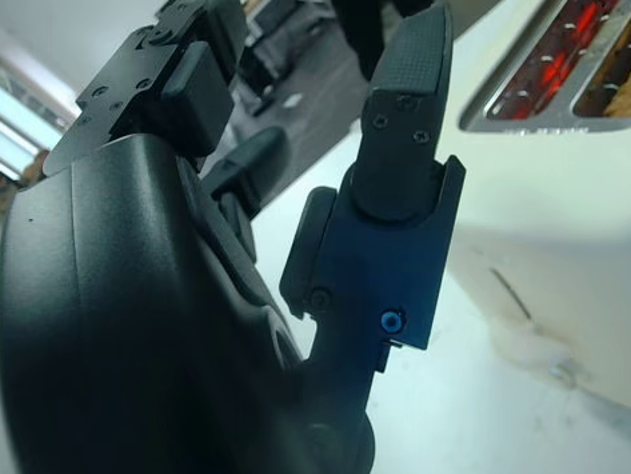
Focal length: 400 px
Query: Which of point [526, 423] and point [283, 68] is the camera farther from? Answer in a sentence.
Result: Of point [526, 423] and point [283, 68], the more remote from the camera is point [283, 68].
Query: Is point [262, 99] nearer to the point the photo was taken from than point [558, 214]? (yes/no)
Result: No
Query: Where along the depth axis is point [28, 68], counting from the camera? Answer in a sentence.
Result: The camera's distance to point [28, 68] comes out to 3.73 meters.
Query: How far back is point [284, 83] relative to point [528, 347], as seen by the camera? Answer in a sentence.
Result: The difference in camera distance, point [284, 83] minus point [528, 347], is 3.20 meters.
Query: How far is point [526, 423] from point [284, 83]? Answer in a sentence.
Result: distance from point [526, 423] to point [284, 83] is roughly 3.48 meters
Query: If I drew a straight line from point [262, 99] to point [558, 214], how long would it be? Answer in a sentence.
Result: A straight line from point [262, 99] to point [558, 214] would be 3.43 meters long.
